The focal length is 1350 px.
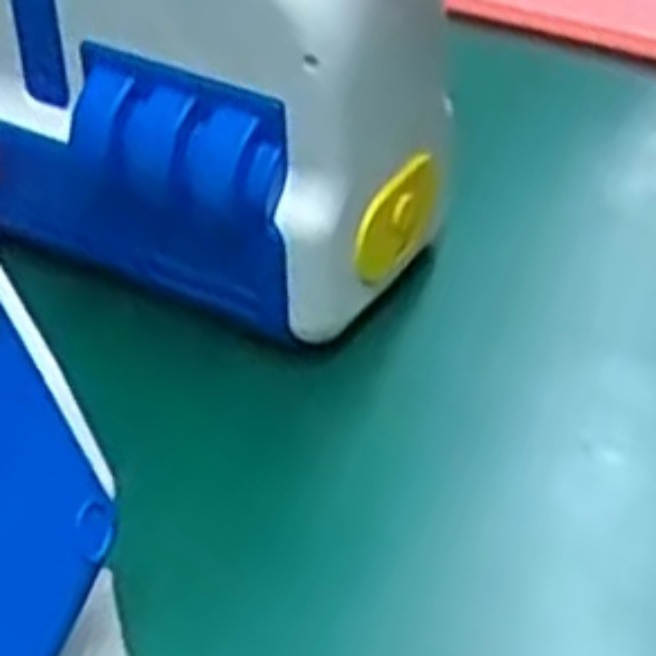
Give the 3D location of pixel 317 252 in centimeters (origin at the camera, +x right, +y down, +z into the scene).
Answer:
(-0.3, -2.4, 42.3)

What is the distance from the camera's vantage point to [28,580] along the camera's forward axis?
289 mm

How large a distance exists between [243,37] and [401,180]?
78 mm

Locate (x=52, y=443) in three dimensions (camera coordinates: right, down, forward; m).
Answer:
(-0.060, 0.025, 0.297)

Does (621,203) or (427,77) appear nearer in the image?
(427,77)

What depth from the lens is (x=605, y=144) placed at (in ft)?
1.838

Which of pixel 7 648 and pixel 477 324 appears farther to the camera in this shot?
pixel 477 324

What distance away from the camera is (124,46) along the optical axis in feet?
1.390

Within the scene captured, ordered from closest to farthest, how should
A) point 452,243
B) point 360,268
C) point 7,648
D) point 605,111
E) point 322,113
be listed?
point 7,648, point 322,113, point 360,268, point 452,243, point 605,111

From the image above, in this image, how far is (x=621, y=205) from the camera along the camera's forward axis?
0.525 m

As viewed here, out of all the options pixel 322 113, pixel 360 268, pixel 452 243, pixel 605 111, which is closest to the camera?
pixel 322 113

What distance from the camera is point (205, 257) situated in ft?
1.433

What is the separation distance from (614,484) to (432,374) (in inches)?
2.94

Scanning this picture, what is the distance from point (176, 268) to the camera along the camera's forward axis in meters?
0.450

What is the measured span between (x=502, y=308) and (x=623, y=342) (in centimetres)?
4.5

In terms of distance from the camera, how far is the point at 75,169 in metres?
0.449

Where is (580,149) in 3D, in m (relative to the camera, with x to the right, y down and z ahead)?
(0.104, -0.073, 0.550)

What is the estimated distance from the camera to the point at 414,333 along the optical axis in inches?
19.36

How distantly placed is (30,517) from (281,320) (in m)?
0.161

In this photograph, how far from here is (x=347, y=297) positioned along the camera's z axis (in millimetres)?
438

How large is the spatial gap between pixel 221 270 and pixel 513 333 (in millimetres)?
113

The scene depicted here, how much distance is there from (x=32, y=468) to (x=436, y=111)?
0.226 m

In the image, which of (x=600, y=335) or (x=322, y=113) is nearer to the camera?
(x=322, y=113)
